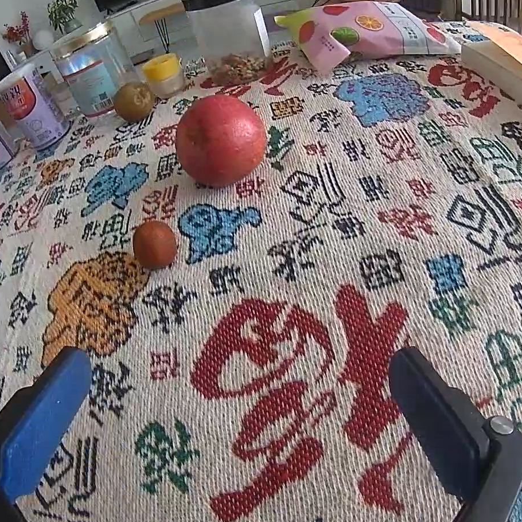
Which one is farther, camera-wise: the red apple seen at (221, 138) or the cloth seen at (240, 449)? The red apple.
